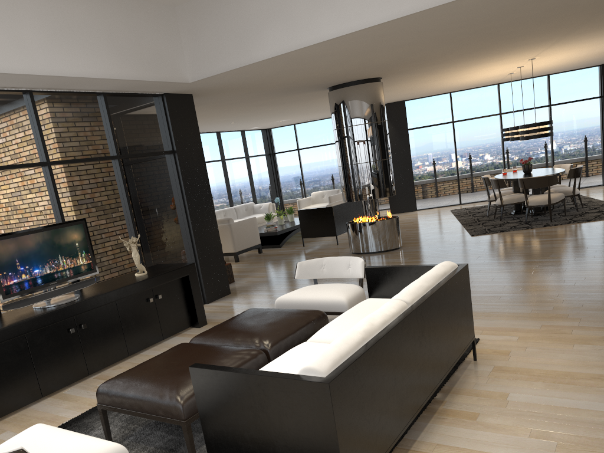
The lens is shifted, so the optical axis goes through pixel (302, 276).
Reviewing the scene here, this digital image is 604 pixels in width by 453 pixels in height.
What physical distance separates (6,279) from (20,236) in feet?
1.31

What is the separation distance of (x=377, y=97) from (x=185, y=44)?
3320mm

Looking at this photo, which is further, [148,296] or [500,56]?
[500,56]

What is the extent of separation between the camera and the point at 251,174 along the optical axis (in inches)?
557

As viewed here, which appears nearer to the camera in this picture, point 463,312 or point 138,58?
point 463,312

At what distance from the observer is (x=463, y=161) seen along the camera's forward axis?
1290cm

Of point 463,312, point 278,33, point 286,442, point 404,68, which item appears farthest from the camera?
point 404,68

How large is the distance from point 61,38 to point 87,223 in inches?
72.4

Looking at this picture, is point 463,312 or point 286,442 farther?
point 463,312

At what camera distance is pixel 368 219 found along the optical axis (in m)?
8.64

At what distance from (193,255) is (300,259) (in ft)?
8.94

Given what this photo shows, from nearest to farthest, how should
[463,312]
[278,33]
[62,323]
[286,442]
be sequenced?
[286,442] < [463,312] < [62,323] < [278,33]

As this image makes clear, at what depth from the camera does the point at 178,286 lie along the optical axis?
579 cm

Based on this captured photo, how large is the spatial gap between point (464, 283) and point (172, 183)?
4.28 meters

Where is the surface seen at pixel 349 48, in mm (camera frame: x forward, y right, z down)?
(5532, 505, -2426)

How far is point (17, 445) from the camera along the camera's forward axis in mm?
2687

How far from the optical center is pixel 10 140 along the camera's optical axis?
4977 millimetres

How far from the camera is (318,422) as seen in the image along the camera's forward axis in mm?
2207

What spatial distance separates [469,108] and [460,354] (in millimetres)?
10541

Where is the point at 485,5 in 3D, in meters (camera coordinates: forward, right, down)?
(4.63, 1.63, -2.41)

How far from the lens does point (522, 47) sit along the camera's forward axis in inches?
292

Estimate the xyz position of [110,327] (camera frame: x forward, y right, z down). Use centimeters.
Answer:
(506, -186, 50)

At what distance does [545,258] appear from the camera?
21.5ft
